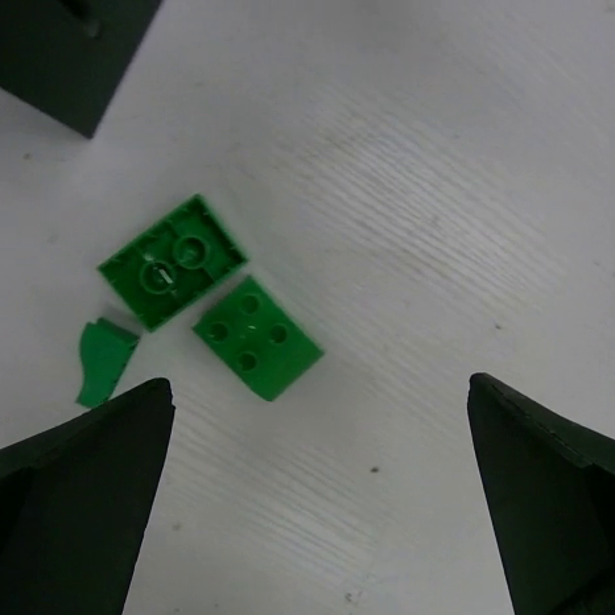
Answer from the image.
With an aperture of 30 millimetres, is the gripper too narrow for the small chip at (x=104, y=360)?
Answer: No
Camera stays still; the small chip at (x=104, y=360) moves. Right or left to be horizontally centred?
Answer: right
